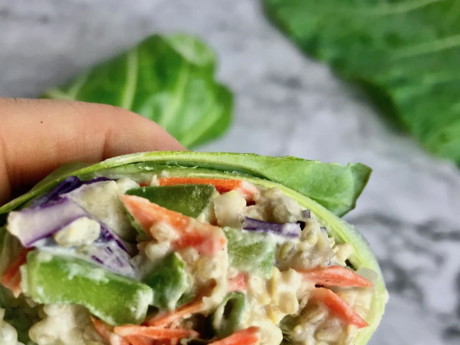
**Question:** Distance between the sliced wrap half at pixel (156,293) and the purple cabbage piece at pixel (61,217) please
Answer in centimeters.
**Answer:** 2.3

**Question:** Estimate the distance between the camera and the sliced wrap half. Answer in centimeters.
**Answer:** 18.7

